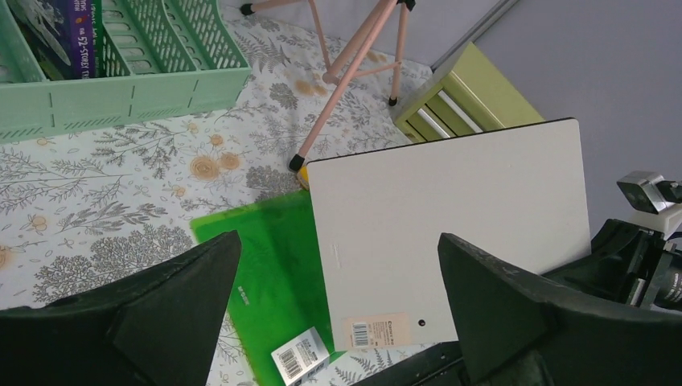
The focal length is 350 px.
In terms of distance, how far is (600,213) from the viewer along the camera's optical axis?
0.754m

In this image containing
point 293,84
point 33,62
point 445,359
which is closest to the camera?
point 33,62

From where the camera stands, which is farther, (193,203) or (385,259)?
(193,203)

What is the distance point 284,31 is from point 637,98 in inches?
29.16

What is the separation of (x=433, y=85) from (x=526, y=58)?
331 mm

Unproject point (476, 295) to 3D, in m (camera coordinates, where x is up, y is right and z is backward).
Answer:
(-0.031, 0.042, -0.107)

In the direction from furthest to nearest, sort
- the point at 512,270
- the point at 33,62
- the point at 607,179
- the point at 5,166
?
1. the point at 607,179
2. the point at 5,166
3. the point at 33,62
4. the point at 512,270

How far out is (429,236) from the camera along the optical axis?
0.404m

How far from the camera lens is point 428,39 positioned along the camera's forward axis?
941 millimetres

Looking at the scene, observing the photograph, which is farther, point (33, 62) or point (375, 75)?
point (375, 75)

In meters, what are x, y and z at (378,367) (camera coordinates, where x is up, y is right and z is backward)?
(-0.251, 0.052, -0.505)

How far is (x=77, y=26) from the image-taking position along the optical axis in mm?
330

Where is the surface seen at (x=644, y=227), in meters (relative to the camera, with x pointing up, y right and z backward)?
(-0.033, 0.320, -0.362)

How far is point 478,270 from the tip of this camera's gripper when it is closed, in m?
0.062

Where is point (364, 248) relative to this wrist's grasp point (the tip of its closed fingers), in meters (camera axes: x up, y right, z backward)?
(-0.043, 0.029, -0.265)

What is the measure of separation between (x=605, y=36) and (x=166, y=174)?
2.947 feet

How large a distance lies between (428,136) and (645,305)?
53.2 centimetres

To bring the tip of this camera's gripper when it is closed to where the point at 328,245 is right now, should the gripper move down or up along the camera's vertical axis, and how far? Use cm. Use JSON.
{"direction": "down", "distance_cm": 4.1}

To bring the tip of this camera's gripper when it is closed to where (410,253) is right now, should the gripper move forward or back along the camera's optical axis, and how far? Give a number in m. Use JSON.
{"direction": "forward", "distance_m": 0.258}

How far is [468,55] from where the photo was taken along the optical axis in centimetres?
72.5

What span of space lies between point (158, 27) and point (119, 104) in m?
0.148

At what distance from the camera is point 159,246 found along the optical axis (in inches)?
16.25

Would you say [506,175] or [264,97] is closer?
[506,175]

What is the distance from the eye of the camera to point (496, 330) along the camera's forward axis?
93 mm

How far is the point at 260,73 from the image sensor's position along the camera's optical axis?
2.097 ft

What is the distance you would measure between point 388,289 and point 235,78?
36.2 centimetres

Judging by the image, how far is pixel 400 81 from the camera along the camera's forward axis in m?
0.916
